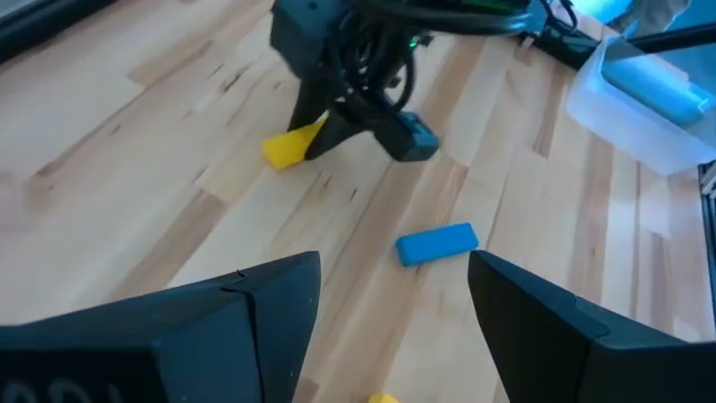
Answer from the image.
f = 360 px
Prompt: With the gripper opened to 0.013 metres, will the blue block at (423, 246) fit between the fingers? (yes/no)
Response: No.

